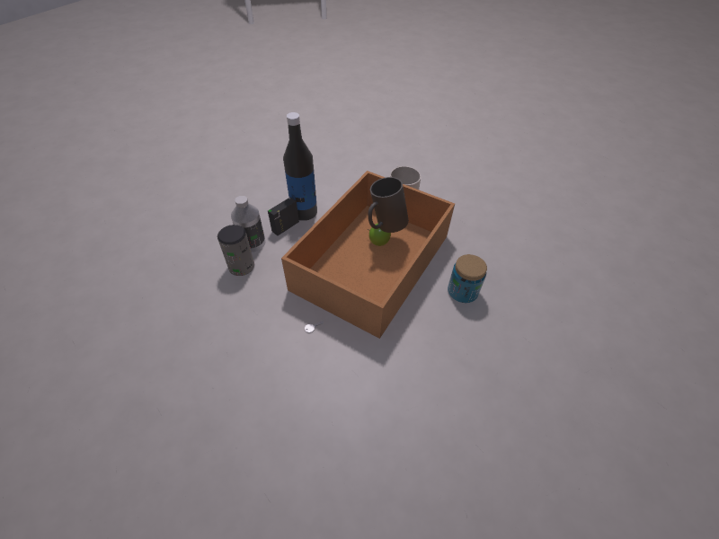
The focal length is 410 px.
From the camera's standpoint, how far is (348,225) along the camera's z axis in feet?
3.776

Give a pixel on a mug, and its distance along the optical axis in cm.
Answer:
(388,206), 98.0 cm

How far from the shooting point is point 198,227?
114.9 centimetres

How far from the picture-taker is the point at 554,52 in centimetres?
193.6

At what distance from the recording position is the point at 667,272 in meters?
1.064

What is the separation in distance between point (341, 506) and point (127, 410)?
460mm

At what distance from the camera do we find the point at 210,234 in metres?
1.134

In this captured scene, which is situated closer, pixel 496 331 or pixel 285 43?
pixel 496 331

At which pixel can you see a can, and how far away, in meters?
(235,250), 0.964 meters

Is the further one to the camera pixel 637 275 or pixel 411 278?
pixel 637 275

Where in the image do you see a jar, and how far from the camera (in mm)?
(467, 278), 924 mm

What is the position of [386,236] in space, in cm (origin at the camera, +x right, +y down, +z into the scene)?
(6.9, -8.5, 106.9)

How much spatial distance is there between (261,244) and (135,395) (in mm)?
455

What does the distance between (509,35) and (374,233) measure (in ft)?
5.354

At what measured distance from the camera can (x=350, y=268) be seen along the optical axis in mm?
1056

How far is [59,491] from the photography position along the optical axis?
0.720 meters

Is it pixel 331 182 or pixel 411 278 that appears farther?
pixel 331 182

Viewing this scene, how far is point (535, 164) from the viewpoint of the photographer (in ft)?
4.462

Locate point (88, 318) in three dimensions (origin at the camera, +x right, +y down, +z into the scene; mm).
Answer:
(-628, 113, 952)

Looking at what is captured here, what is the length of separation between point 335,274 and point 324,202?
28.3 cm

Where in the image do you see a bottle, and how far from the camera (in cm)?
(249, 222), 101.5 cm
